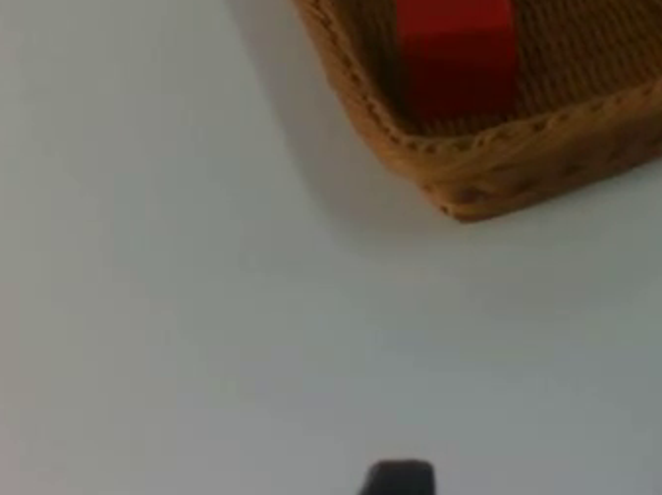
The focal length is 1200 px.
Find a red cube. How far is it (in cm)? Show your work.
Location: (454, 36)
Opposite edges: (398, 42), (515, 34)
Apparent span = sqrt((515 - 398)**2 + (42 - 34)**2) = 117 px
Physical span ~ 5.0 cm
Depth = focal length * physical span / apparent span = 1200 * 5.0 / 117 = 51.3 cm
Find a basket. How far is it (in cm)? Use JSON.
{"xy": [578, 154], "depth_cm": 49.2}
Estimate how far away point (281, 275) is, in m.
0.503
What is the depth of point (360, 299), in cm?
49.3
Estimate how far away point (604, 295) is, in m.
0.489
